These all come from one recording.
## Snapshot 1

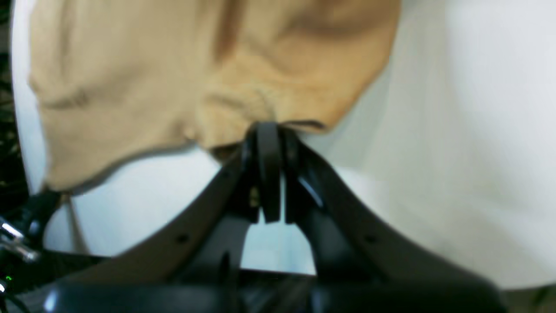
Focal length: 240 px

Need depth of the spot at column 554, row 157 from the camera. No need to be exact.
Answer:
About 9 cm.
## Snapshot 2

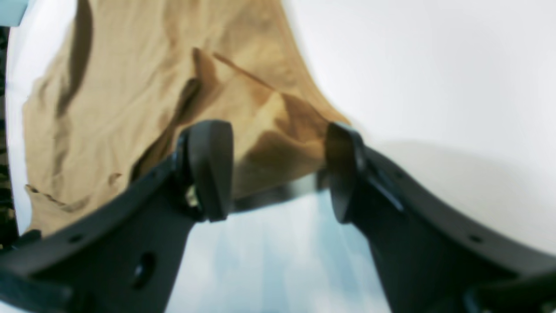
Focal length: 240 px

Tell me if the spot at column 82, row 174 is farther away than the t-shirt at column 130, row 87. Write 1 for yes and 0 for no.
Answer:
1
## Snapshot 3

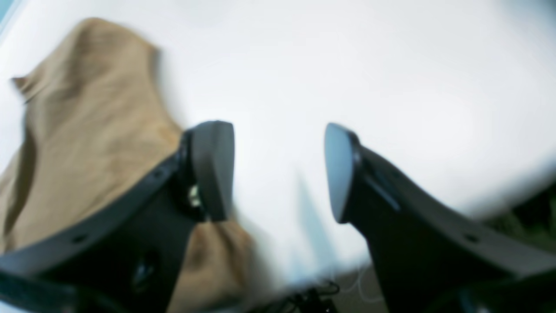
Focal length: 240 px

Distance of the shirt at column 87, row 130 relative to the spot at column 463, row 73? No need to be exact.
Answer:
About 37 cm.
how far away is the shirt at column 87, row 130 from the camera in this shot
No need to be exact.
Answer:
About 28 cm.
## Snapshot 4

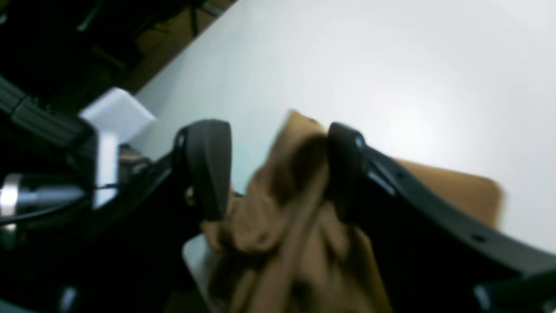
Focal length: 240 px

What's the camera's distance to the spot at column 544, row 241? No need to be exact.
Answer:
About 15 cm.
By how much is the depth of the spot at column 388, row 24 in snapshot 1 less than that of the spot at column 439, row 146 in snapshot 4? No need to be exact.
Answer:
10 cm.
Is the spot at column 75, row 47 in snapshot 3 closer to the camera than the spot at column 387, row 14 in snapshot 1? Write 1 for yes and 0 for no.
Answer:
0
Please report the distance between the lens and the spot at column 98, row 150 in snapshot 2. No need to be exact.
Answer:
About 28 cm.
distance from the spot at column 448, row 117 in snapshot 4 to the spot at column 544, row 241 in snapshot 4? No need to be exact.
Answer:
About 11 cm.
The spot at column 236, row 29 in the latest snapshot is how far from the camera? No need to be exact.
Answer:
About 43 cm.
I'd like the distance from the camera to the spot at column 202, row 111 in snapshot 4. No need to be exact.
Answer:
About 36 cm.
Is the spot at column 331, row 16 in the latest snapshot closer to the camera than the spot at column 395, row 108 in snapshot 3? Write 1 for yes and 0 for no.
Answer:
0
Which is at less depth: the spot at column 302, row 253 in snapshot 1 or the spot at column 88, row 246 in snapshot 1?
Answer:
The spot at column 302, row 253 in snapshot 1.
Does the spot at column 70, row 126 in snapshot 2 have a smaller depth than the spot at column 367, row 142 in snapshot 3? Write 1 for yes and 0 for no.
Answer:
0
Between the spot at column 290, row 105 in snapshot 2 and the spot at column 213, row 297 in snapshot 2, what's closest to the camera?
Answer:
The spot at column 290, row 105 in snapshot 2.
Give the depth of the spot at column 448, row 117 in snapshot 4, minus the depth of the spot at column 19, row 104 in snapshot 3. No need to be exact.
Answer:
-14 cm.
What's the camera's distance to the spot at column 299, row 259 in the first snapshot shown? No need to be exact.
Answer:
About 16 cm.
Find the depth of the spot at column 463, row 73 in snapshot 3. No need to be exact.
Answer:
About 16 cm.
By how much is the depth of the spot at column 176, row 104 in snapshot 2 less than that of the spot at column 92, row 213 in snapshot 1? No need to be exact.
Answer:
16 cm.
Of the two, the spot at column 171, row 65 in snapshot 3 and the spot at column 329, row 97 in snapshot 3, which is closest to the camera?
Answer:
The spot at column 329, row 97 in snapshot 3.
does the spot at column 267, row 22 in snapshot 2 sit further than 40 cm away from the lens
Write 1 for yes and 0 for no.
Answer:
0
